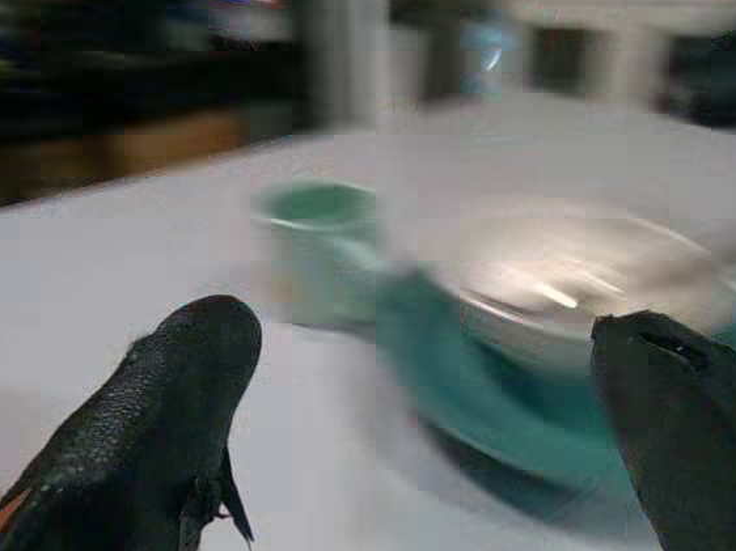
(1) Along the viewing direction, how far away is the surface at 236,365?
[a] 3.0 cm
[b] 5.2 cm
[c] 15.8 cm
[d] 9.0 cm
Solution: d
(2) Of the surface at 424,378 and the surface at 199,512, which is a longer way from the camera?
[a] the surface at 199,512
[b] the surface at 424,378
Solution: b
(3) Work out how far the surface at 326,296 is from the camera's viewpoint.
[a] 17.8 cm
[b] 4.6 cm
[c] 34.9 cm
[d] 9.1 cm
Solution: c
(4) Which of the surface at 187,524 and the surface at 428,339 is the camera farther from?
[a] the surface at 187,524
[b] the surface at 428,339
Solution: b
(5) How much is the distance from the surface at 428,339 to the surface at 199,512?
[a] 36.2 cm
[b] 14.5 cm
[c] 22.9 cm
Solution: c
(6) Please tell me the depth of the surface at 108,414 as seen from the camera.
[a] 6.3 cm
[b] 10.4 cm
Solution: a
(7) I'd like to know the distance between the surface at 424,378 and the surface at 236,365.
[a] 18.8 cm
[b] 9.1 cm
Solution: a
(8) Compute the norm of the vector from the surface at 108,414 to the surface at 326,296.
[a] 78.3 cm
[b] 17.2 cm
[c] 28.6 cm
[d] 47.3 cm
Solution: c
